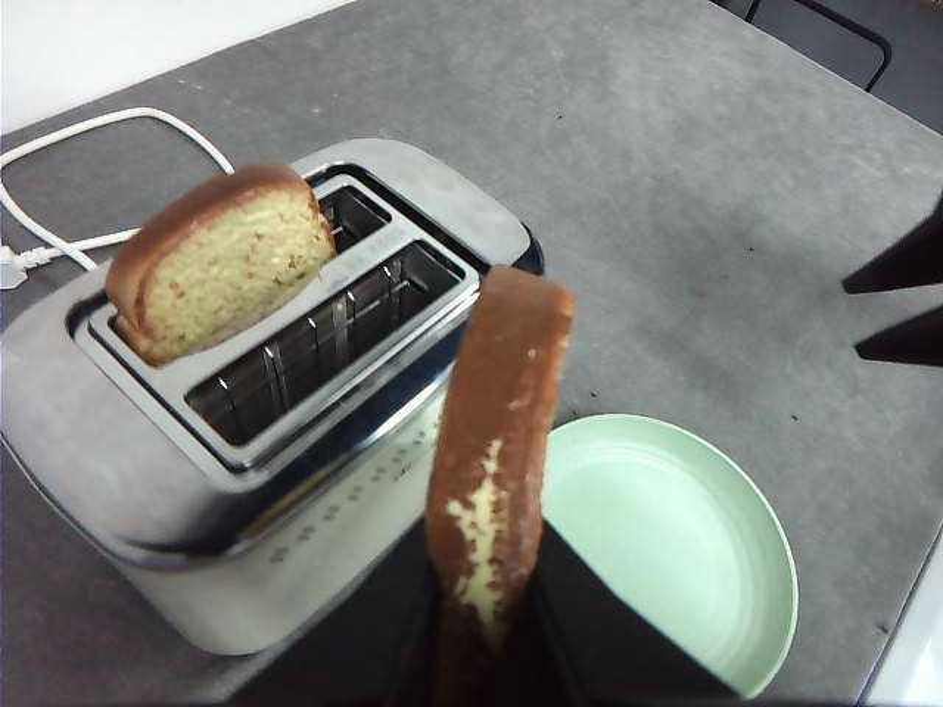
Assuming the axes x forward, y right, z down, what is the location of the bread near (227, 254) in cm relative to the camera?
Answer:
(29.6, -11.3, -4.4)
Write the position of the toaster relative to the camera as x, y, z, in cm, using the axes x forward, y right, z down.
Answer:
(26.2, -9.3, 4.7)
